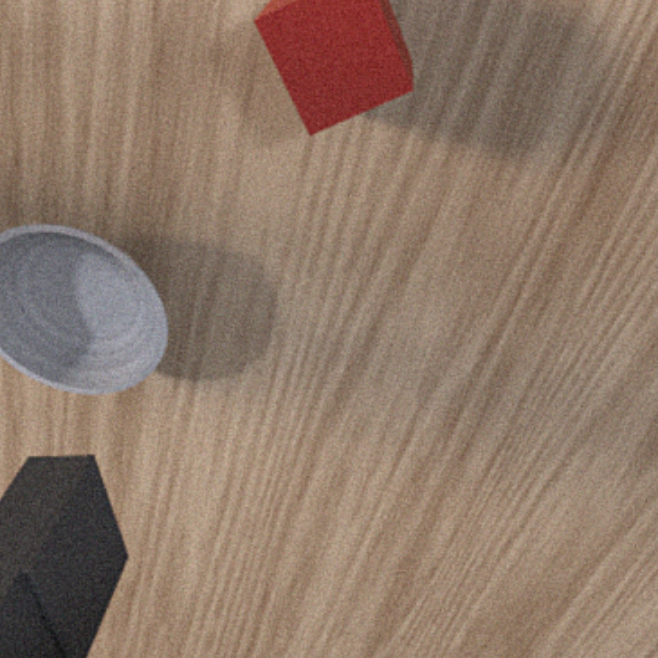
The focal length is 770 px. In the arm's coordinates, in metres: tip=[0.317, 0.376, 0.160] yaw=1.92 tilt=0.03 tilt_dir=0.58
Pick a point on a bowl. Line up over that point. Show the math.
Bowl: pixel (67, 309)
Where the gripper would land: (416, 61)
Error right in the picture ≈ -0.157 m
Error up in the picture ≈ -0.096 m
Picture right, in the arm's axes = (cos(yaw), sin(yaw)) = (cos(1.92), sin(1.92)) = (-0.342, 0.940)
Picture up, in the arm's axes = (-sin(yaw), cos(yaw)) = (-0.940, -0.342)
Move = error right * picture right + error up * picture up = -0.157 * (-0.342, 0.940) + (-0.096) * (-0.940, -0.342) = (0.144, -0.115) m
Target = tip + move = (0.317, 0.376) + (0.144, -0.115) = (0.461, 0.261) m
Distance to move = sqrt(0.144^2 + (-0.115)^2) = 0.184 m
Lined up before moving (within 0.02 m)? 0.184 >= 0.02, so no
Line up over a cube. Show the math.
Cube: pixel (336, 54)
Where the gripper would land: (416, 61)
Error right in the picture ≈ -0.026 m
Error up in the picture ≈ 0.011 m
Picture right, in the arm's axes = (cos(yaw), sin(yaw)) = (cos(1.92), sin(1.92)) = (-0.342, 0.940)
Picture up, in the arm's axes = (-sin(yaw), cos(yaw)) = (-0.940, -0.342)
Move = error right * picture right + error up * picture up = -0.026 * (-0.342, 0.940) + 0.011 * (-0.940, -0.342) = (-0.001, -0.028) m
Target = tip + move = (0.317, 0.376) + (-0.001, -0.028) = (0.316, 0.348) m
Distance to move = sqrt((-0.001)^2 + (-0.028)^2) = 0.028 m
Lined up before moving (within 0.02 m)? 0.028 >= 0.02, so no
